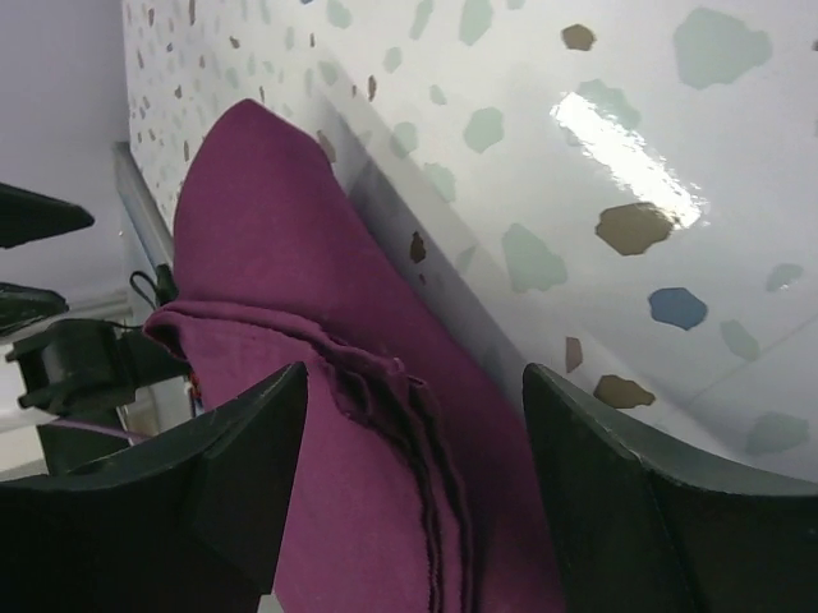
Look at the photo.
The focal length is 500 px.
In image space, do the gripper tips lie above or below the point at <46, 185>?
below
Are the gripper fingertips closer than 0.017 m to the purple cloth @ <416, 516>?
no
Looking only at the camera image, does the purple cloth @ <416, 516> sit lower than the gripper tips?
yes
